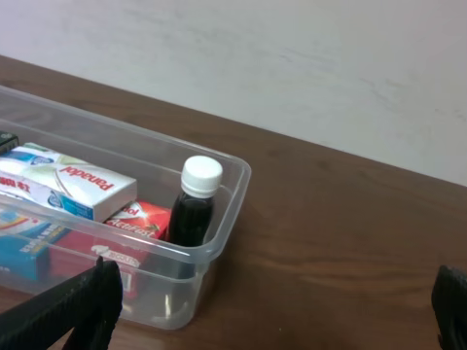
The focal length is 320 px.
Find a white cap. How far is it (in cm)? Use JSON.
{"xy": [202, 171], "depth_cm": 23.5}
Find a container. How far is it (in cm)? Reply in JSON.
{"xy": [116, 145], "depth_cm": 29.8}
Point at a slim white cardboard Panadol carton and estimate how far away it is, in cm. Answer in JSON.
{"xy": [38, 174], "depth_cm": 25.9}
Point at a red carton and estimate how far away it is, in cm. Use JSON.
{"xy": [141, 219], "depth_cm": 27.8}
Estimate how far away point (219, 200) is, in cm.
30.2
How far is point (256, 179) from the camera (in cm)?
45.9
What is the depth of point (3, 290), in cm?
23.6
